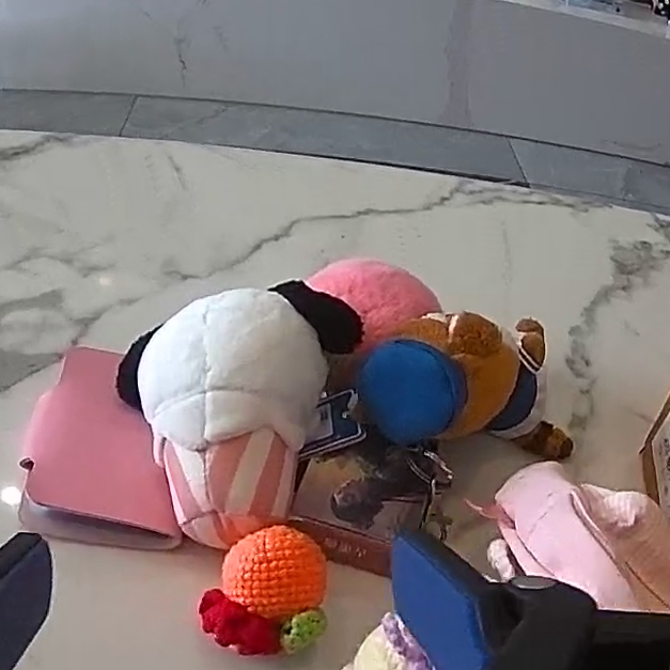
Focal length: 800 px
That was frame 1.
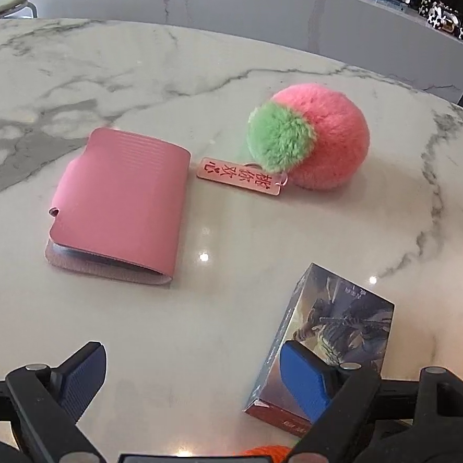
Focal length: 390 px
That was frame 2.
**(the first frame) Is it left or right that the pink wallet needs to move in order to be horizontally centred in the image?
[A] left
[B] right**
B

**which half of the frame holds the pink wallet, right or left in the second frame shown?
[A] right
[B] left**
B

